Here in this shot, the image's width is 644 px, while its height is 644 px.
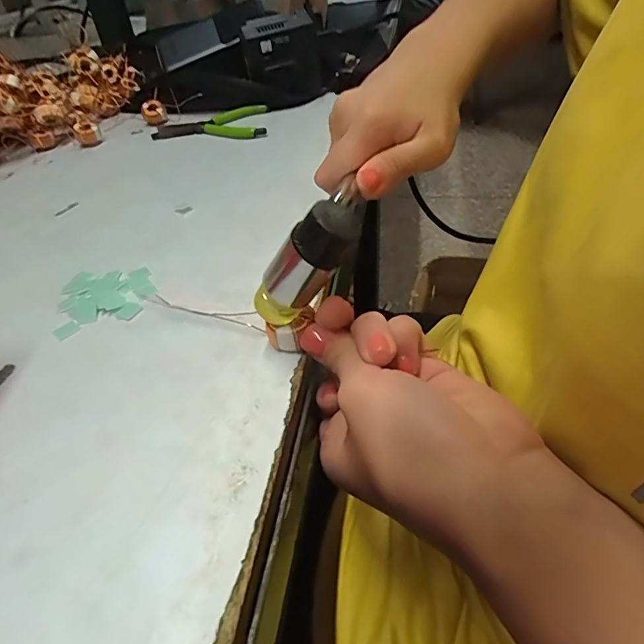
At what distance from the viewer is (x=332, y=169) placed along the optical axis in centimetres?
25.4

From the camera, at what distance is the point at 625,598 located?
12.2 cm

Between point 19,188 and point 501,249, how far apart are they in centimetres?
39.7

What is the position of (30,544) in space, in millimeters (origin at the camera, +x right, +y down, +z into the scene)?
(-103, 78, 159)

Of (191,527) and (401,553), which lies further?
(401,553)

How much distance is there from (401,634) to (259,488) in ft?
0.444

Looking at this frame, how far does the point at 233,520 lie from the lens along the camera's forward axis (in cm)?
15.9

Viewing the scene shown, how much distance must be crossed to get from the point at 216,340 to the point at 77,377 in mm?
69

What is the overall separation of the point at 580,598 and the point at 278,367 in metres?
0.138

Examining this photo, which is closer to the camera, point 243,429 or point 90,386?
point 243,429

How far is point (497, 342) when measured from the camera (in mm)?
235

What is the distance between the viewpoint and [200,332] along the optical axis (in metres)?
0.234

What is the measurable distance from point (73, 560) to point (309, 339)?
121 mm

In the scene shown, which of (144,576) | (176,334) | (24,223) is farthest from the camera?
(24,223)

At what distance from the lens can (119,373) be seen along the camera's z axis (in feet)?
0.726

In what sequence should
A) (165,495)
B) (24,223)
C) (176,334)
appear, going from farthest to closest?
(24,223) > (176,334) > (165,495)

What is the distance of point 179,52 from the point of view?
504 mm

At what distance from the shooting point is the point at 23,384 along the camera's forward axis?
0.721 ft

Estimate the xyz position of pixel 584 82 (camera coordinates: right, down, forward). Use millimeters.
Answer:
(134, -123, 231)

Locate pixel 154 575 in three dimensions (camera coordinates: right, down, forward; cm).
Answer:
(-5.5, 8.3, 14.8)

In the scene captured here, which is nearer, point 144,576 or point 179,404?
point 144,576

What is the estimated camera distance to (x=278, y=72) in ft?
1.546
